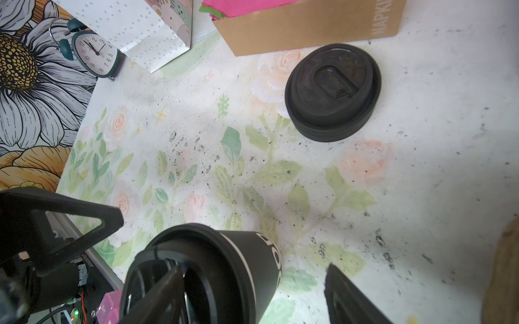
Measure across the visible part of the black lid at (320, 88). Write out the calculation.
Physical size ≈ 8.3 cm
Edge pixels: (289, 76), (373, 108)
Size in the image = √((373 − 289)² + (108 − 76)²) = 90 px
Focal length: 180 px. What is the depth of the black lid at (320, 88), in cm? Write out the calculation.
Distance from the camera = focal length × physical size / size in the image = 180 × 8.3 / 90 = 16.6 cm
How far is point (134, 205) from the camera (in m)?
0.32
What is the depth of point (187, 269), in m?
0.09
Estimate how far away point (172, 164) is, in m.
0.30
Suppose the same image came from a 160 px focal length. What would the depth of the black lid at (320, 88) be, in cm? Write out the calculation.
Distance from the camera = focal length × physical size / size in the image = 160 × 8.3 / 90 = 14.8 cm
